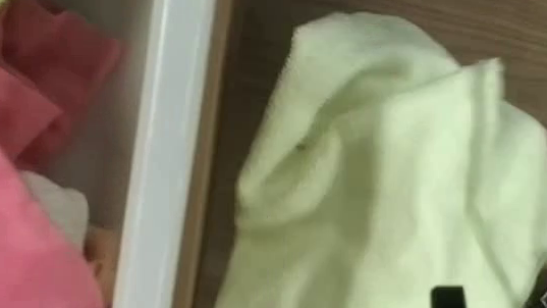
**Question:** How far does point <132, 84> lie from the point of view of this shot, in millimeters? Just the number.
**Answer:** 285

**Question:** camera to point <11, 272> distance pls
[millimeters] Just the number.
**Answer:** 224

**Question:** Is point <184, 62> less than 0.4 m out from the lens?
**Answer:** yep

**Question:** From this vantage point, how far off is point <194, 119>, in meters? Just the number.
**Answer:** 0.199

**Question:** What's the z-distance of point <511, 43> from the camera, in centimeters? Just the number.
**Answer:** 55.4

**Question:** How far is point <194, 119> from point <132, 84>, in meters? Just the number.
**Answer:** 0.092

